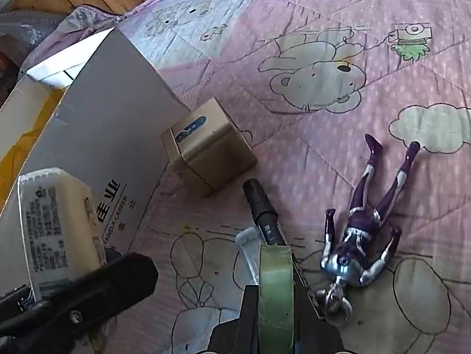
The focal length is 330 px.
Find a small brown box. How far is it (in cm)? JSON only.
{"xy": [206, 149], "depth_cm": 21.9}
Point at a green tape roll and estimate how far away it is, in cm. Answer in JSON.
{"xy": [275, 258], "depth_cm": 10.9}
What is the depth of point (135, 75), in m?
0.239
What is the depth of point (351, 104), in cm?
24.0
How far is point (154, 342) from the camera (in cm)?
21.6
